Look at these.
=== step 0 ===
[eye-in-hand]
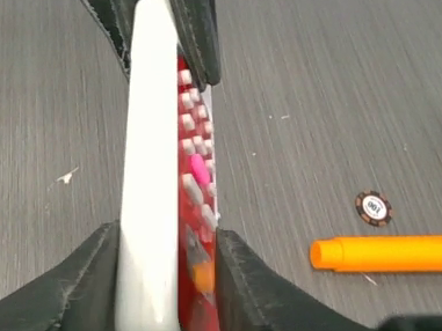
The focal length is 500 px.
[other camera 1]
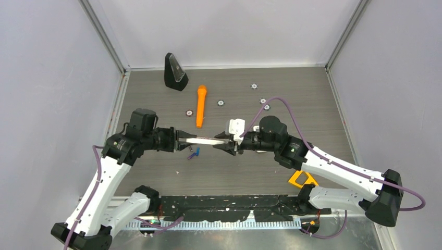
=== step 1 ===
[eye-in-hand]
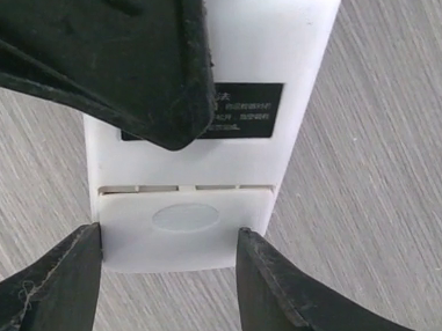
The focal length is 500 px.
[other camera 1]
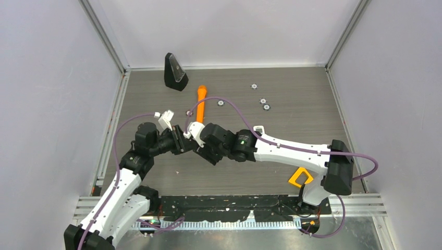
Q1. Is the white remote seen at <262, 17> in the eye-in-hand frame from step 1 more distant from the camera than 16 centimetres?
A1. no

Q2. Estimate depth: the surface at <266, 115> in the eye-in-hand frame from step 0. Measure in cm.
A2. ~55.1 centimetres

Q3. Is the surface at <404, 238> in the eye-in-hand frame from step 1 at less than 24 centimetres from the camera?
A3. no

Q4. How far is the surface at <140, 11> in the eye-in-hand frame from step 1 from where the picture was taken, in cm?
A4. ~8.2 centimetres

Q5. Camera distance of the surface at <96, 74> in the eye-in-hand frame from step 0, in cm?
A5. ~51.0 centimetres

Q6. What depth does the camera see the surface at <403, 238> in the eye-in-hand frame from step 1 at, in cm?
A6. ~33.4 centimetres

